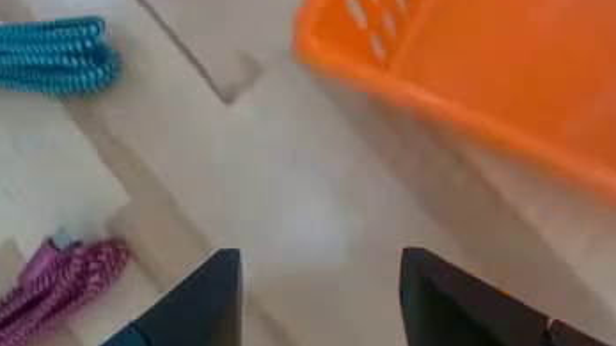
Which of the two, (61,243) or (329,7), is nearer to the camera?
(329,7)

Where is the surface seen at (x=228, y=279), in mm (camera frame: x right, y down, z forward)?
(-13, 17, 91)

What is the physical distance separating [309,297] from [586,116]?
0.091 m

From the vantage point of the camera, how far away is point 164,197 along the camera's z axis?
0.599 ft

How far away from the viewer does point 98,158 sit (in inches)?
7.45

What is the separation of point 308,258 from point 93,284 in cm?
6.5

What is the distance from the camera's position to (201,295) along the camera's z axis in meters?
0.084

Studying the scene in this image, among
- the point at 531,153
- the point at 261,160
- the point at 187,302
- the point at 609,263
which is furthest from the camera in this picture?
the point at 261,160

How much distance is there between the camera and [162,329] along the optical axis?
7.3 centimetres

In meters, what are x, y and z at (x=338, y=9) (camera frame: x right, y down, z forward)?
(0.006, -0.035, 0.123)

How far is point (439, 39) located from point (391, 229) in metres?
0.057

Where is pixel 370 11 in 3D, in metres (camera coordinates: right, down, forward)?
(0.015, -0.038, 0.139)

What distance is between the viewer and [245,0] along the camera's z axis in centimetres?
18.5

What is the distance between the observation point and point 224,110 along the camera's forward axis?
0.596 ft

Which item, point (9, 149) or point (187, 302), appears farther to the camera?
point (9, 149)

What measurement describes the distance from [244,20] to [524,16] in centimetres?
8.3

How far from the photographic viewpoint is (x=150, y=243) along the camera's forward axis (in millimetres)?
182

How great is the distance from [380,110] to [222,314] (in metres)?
0.105

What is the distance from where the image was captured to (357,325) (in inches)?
6.53

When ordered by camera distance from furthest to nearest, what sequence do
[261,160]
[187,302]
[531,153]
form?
1. [261,160]
2. [531,153]
3. [187,302]

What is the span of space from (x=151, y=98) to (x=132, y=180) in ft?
0.090

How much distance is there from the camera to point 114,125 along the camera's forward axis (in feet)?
0.621

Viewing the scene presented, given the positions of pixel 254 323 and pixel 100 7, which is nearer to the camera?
pixel 254 323
